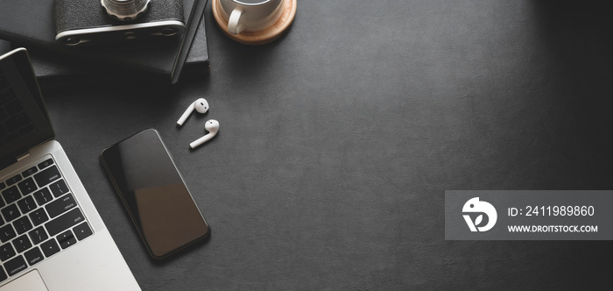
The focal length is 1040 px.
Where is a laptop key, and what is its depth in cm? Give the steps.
Pixel: (64, 222)
Edges: (46, 230), (81, 214)
Span in the image = √((81 - 46)² + (230 - 214)²) = 38 px
True span ≈ 4.3 cm
Distance from the camera = focal length × true span / span in the image = 1040 × 4.3 / 38 = 117.7 cm
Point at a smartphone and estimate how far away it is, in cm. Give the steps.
Pixel: (154, 194)
Edges: (123, 139), (184, 247)
Span in the image = √((184 - 123)² + (247 - 139)²) = 124 px
True span ≈ 14.2 cm
Distance from the camera = focal length × true span / span in the image = 1040 × 14.2 / 124 = 119.1 cm
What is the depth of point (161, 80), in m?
1.223
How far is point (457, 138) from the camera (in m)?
1.240
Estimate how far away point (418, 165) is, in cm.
123.1
